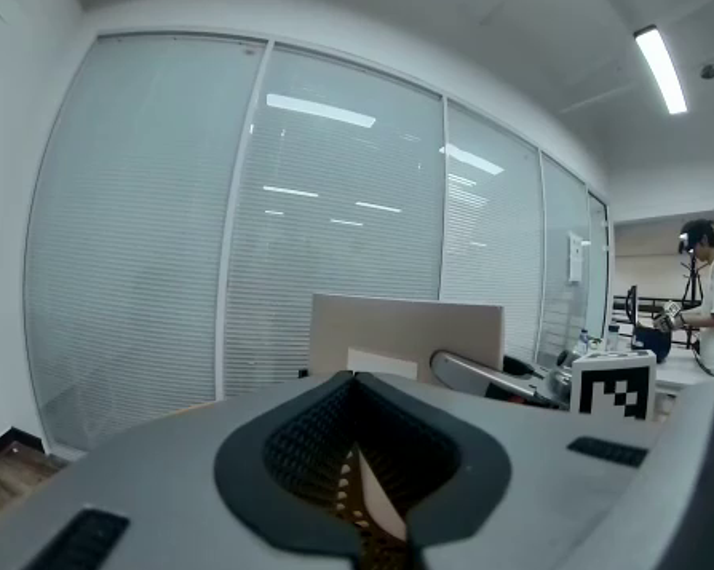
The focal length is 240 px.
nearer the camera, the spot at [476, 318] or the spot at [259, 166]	spot at [476, 318]
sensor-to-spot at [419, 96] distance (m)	1.22
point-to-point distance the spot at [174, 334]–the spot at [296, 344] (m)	0.55
